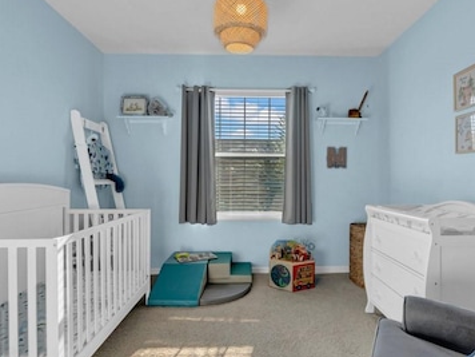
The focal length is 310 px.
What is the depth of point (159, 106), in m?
3.166
